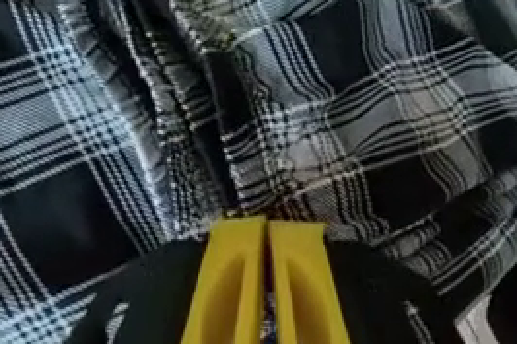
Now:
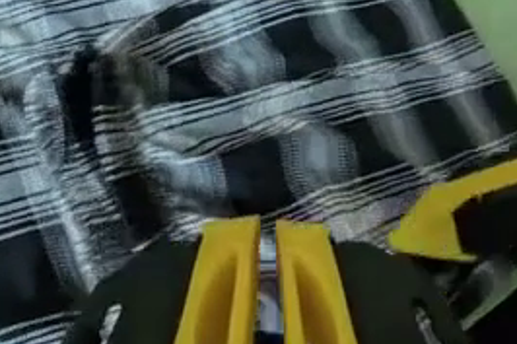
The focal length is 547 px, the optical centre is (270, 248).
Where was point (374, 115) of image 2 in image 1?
[431, 7]
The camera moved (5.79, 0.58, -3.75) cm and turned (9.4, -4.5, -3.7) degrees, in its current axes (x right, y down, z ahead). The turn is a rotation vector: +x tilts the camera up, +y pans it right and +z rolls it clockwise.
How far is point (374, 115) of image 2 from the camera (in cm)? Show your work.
In image 1: (431, 7)
Lens distortion: too large to triangulate
Depth ≈ 35.4 cm
